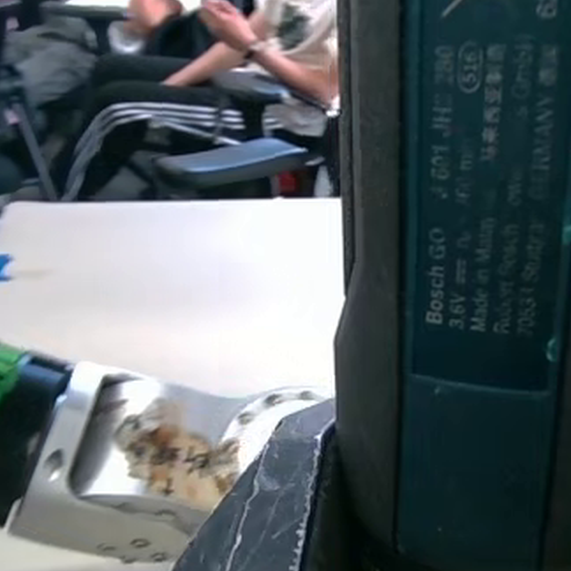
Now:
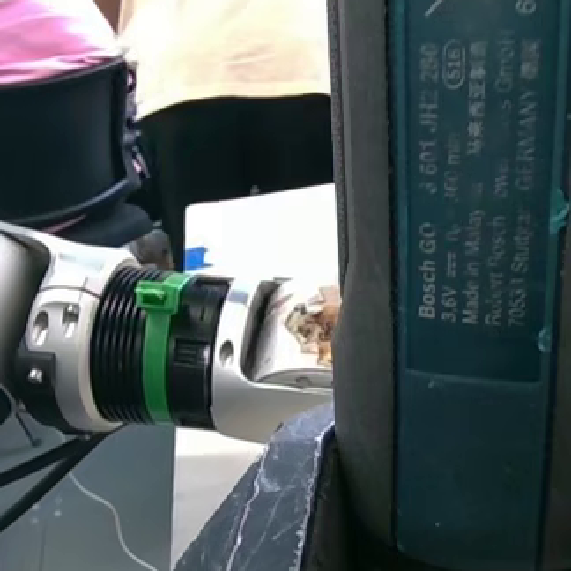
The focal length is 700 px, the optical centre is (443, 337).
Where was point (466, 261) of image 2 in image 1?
moved
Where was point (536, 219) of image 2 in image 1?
moved
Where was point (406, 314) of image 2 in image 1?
moved
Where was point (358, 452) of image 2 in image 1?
on the gripper
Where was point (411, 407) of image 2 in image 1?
on the gripper
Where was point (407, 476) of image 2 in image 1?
on the gripper
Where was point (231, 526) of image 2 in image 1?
on the gripper
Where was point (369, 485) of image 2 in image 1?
on the gripper
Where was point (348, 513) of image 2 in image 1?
on the gripper
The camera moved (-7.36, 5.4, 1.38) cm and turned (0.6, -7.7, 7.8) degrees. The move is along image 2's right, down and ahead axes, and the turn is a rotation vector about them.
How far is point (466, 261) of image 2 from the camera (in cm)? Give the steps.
Same point in image 1: it moved, so can't triangulate
Depth ≈ 6.0 cm
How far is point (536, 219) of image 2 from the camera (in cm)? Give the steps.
Same point in image 1: it moved, so can't triangulate
Depth ≈ 5.8 cm
